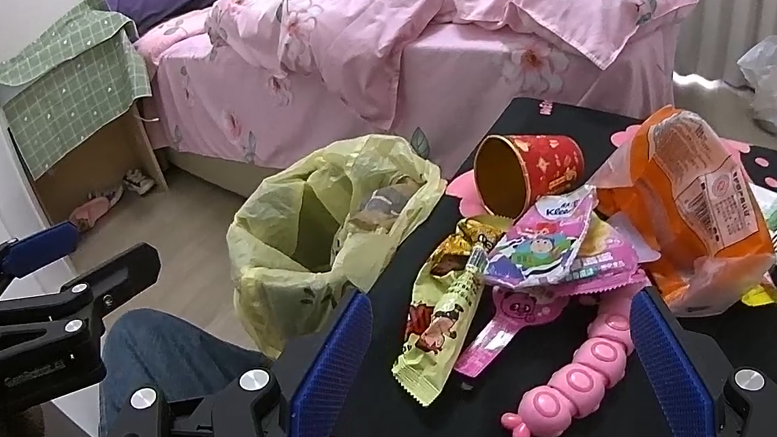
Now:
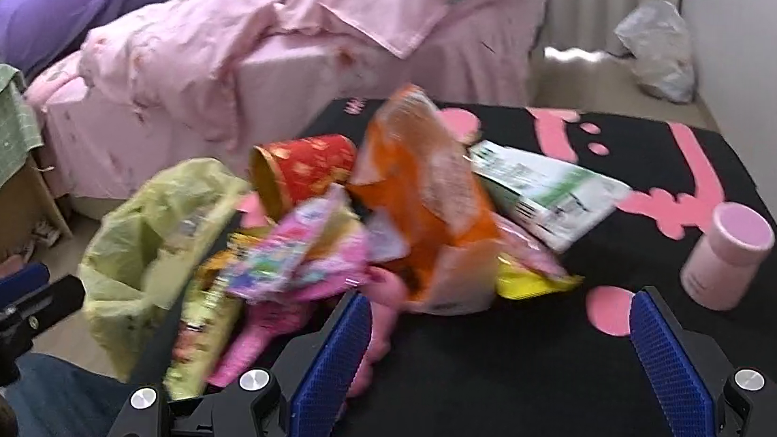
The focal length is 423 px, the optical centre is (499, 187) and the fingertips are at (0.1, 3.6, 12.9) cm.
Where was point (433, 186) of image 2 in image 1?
[700, 200]
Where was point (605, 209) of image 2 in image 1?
out of view
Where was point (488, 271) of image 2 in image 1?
[747, 281]
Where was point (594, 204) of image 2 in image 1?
out of view
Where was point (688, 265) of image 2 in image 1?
out of view
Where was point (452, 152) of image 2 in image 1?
[730, 172]
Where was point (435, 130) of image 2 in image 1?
[713, 150]
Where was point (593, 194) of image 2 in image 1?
out of view
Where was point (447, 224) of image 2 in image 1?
[712, 236]
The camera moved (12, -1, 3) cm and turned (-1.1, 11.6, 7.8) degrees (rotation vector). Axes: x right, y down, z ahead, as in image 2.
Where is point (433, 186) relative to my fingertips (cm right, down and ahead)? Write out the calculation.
Same point in image 1: (700, 200)
Lens distortion: too large to triangulate
Depth: about 25.9 cm
Right of the camera = (x - centre x) * depth / focal length = (433 - 499) * 25.9 / 423 = -4.0 cm
Down from the camera = (y - centre y) * depth / focal length = (186 - 187) * 25.9 / 423 = -0.1 cm
Offset = (right, down, depth) - fingertips = (-4.0, -0.1, 25.9) - (0.1, 3.6, 12.9) = (-4.1, -3.7, 13.0) cm
Between the fingers? no
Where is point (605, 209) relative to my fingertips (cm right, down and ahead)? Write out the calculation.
Same point in image 1: out of view, so can't triangulate
Depth: about 28.9 cm
Right of the camera: about 7.4 cm
Down from the camera: about 1.6 cm
Offset = (right, down, depth) - fingertips = (7.4, 1.6, 28.9) - (0.1, 3.6, 12.9) = (7.3, -2.0, 16.0) cm
Between the fingers? no
